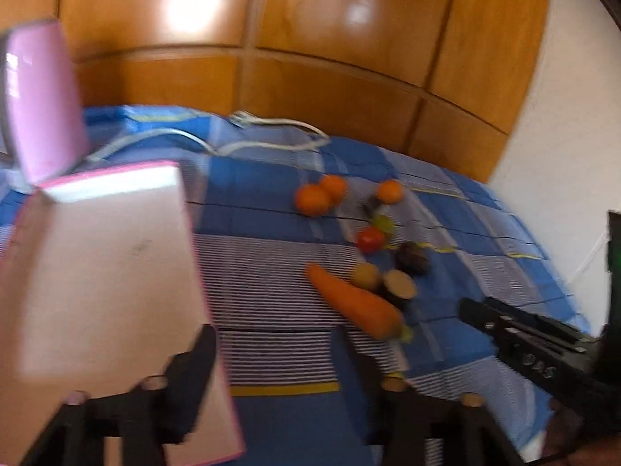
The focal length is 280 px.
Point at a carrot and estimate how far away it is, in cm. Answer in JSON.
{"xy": [375, 316], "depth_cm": 20.0}
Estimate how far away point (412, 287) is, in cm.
22.8
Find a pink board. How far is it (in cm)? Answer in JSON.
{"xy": [97, 294], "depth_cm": 18.8}
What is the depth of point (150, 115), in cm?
42.2
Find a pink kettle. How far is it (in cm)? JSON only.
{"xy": [57, 131], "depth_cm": 25.0}
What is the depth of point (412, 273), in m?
0.274
